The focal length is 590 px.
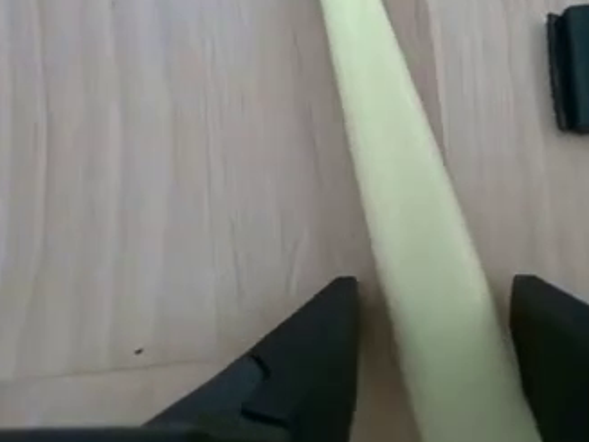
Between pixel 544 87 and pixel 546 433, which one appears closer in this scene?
pixel 546 433

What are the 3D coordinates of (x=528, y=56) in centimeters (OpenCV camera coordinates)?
(4.7, -3.3, 11.1)

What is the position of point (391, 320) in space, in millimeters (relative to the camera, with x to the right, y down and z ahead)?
(18, 18, 105)

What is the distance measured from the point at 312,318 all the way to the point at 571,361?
37mm

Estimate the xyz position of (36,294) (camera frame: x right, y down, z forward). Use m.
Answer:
(-0.048, 0.014, 0.118)

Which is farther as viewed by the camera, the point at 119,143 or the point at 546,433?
the point at 119,143

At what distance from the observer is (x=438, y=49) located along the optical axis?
11.3 cm

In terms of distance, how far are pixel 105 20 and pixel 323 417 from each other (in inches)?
3.53

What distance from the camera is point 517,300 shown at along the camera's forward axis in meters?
0.097

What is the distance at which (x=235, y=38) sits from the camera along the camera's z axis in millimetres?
118

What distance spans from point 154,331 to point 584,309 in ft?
0.252

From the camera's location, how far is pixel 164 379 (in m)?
0.114

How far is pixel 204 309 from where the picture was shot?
0.114 metres

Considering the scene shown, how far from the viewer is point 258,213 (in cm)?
11.5

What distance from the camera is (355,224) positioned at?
11.2 centimetres

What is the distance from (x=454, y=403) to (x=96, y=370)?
66 mm

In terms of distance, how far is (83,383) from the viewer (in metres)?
0.116

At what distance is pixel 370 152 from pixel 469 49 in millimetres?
30

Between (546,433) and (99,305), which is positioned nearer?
(546,433)

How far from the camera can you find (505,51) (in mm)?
112

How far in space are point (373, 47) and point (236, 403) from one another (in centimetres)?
7.2
